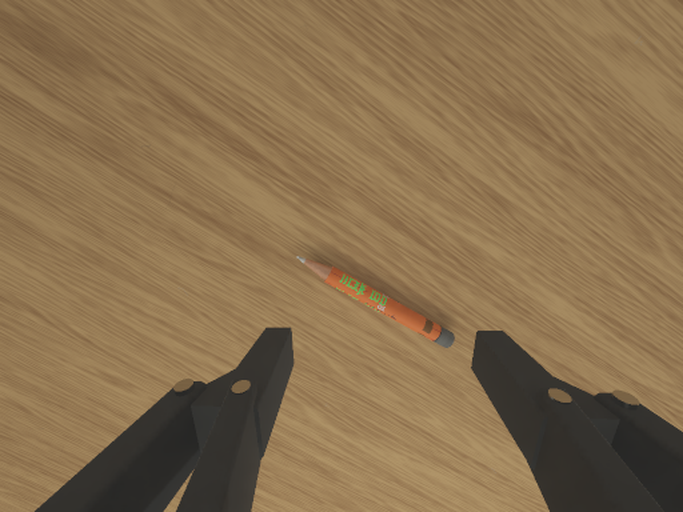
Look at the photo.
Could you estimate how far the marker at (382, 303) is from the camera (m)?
Approximately 0.203 m

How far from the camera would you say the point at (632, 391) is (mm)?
Approximately 227 mm

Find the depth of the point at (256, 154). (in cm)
Approximately 18.9 cm

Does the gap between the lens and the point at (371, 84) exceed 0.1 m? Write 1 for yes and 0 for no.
1

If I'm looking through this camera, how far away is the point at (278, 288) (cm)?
Approximately 22.0 cm

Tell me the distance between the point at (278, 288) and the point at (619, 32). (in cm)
Approximately 26.6 cm

